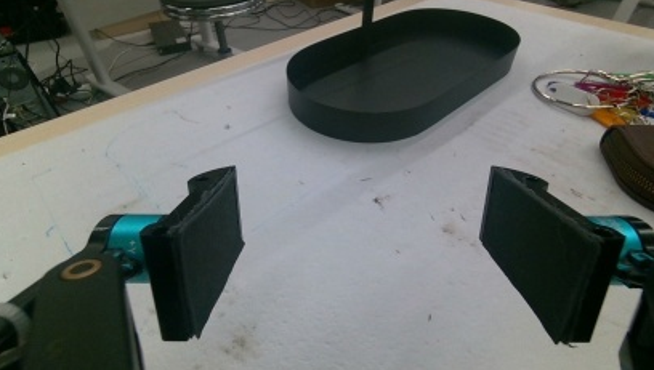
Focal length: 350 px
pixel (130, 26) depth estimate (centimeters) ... 209
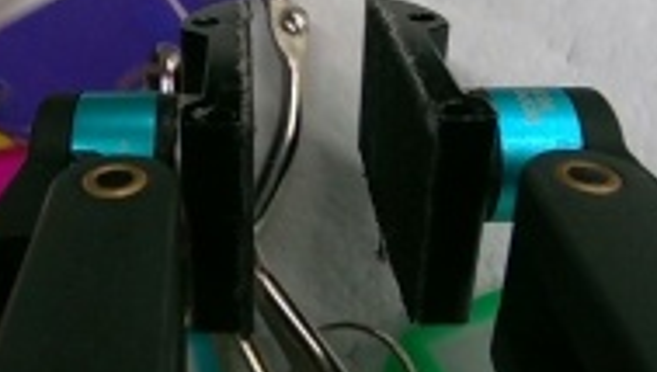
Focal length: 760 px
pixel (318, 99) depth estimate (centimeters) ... 12
